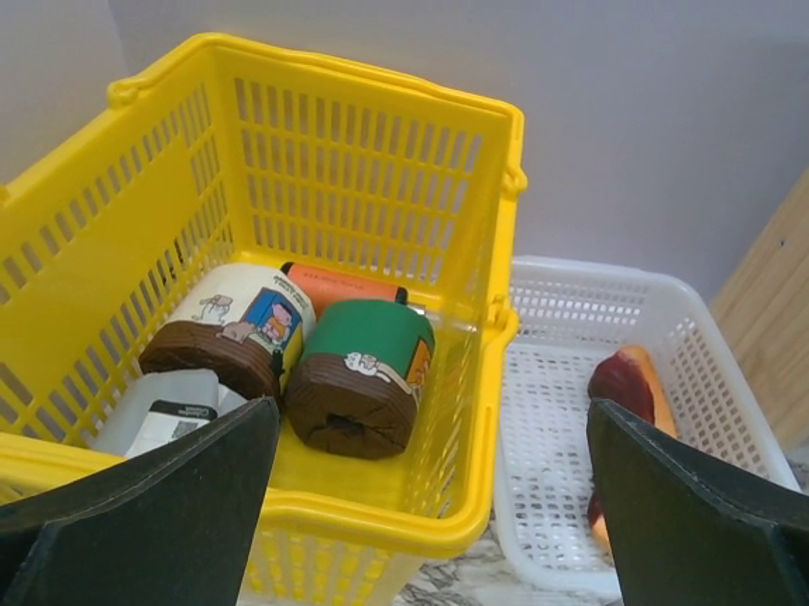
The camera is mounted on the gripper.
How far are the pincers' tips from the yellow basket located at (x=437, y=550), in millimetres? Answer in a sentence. The distance separating the yellow basket located at (x=437, y=550) from the fingertips is 111mm.
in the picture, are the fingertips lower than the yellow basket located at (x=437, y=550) No.
